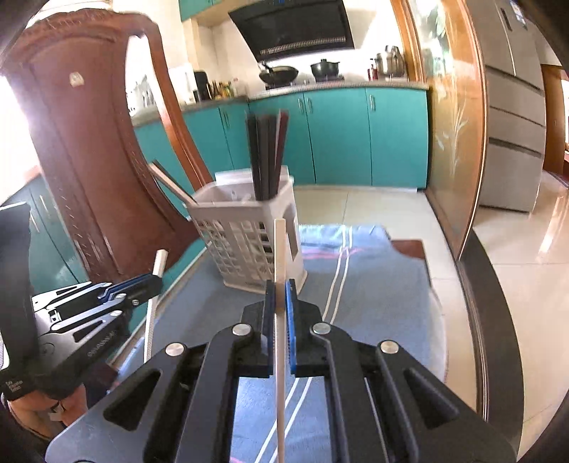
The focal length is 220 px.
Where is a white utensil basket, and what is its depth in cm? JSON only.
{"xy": [234, 224], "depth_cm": 25.0}
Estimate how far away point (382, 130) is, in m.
1.187
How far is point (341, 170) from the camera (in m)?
1.456
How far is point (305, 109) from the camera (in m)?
1.288
